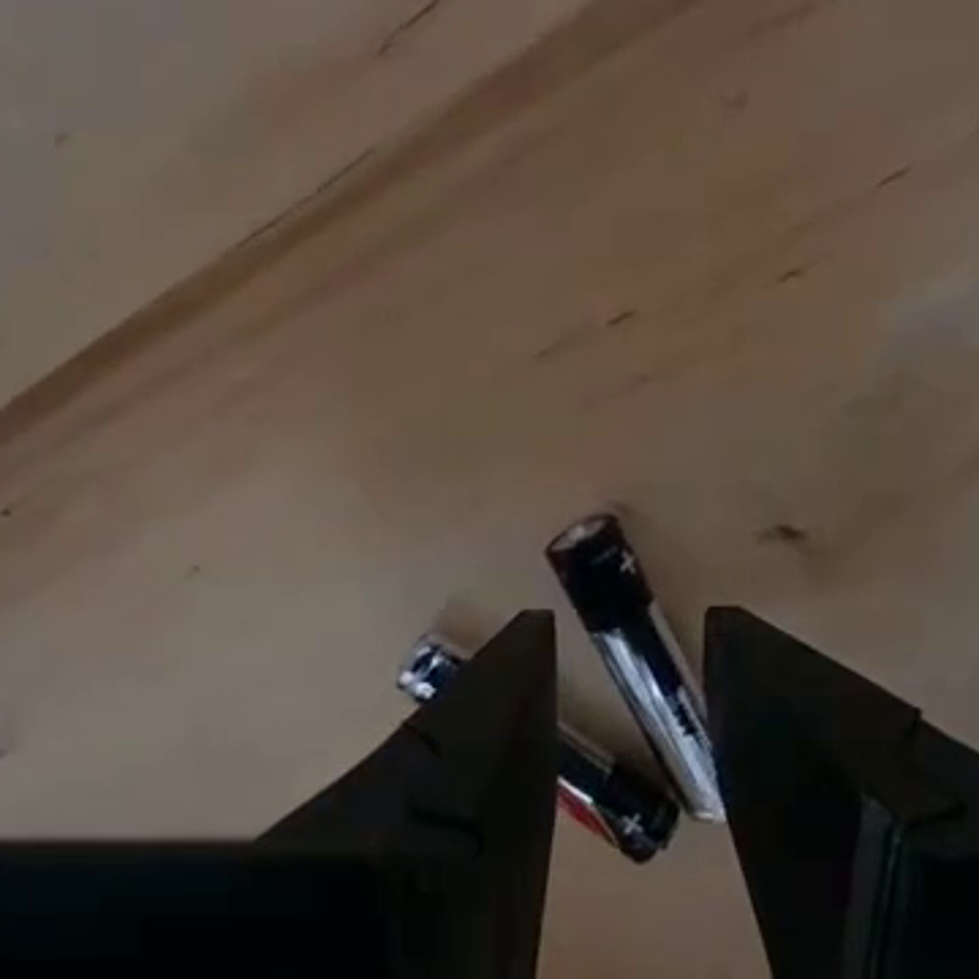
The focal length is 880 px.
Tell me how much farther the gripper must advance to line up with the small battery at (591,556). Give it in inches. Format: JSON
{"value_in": 0.3}
